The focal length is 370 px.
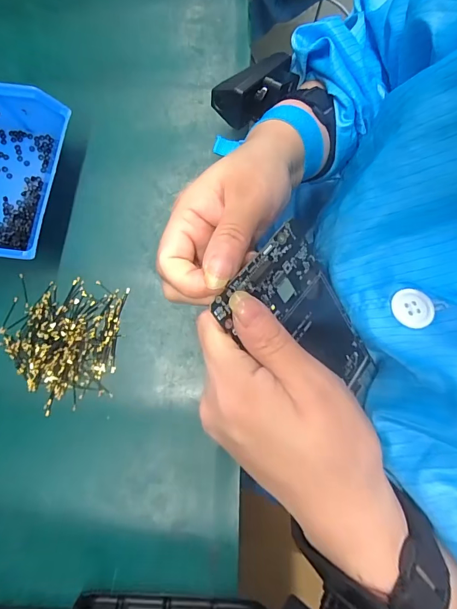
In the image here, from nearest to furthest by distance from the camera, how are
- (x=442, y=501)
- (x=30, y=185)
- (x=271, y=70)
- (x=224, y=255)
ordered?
(x=224, y=255) < (x=442, y=501) < (x=271, y=70) < (x=30, y=185)

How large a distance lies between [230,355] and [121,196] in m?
0.187

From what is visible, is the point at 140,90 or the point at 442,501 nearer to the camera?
the point at 442,501

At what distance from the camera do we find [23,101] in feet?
0.773

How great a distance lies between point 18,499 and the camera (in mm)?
288

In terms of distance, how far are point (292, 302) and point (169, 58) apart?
0.264 m

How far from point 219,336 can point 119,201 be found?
17.6 cm

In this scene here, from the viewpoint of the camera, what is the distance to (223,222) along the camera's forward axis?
0.180 m

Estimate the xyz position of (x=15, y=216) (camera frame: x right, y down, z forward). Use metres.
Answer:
(-0.178, -0.075, 0.282)

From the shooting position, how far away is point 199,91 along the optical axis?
11.50 inches

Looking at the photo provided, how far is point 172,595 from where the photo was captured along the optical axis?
293mm

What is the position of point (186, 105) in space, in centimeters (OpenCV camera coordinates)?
(-3.8, -18.1, 29.4)

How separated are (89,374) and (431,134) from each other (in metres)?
0.268

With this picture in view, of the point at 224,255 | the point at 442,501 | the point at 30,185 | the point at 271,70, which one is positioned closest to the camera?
the point at 224,255

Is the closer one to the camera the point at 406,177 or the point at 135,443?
the point at 406,177

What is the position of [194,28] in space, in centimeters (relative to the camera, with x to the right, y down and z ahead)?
(-3.2, -26.7, 29.4)

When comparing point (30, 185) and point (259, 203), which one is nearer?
point (259, 203)

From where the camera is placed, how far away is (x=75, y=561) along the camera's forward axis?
0.946 ft

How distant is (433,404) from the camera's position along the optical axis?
19.3cm

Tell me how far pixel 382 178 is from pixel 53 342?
254 millimetres

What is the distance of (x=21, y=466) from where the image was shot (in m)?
0.288

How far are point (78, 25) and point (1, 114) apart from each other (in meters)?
0.124

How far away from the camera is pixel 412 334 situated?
0.206 meters
